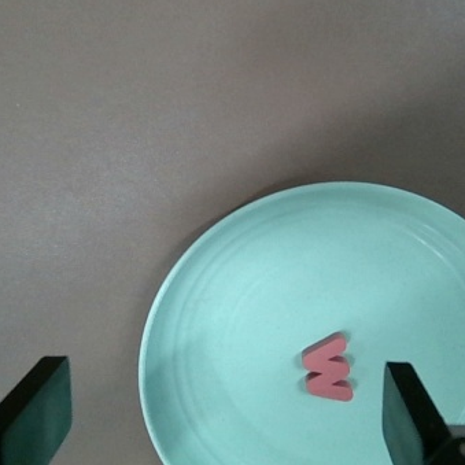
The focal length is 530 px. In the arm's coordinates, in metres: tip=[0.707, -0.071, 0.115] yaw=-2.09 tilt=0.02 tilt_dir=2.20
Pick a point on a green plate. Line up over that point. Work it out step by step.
Green plate: at (231, 305)
Spot straight below the gripper: (244, 283)
Error right in the picture ≈ -0.007 m
Error up in the picture ≈ -0.012 m
Picture right, in the arm's axes = (cos(yaw), sin(yaw)) = (cos(-2.09), sin(-2.09)) = (-0.496, -0.868)
Picture up, in the arm's axes = (-sin(yaw), cos(yaw)) = (0.868, -0.496)
Move = error right · picture right + error up · picture up = -0.007 · (-0.496, -0.868) + (-0.012) · (0.868, -0.496) = (-0.007, 0.012) m
New position = tip + move = (0.707, -0.071) + (-0.007, 0.012) = (0.700, -0.059) m
Distance to move = √((-0.007)² + 0.012²) = 0.014 m
Lined up before the move (within 0.02 m)? 0.014 < 0.02, so yes
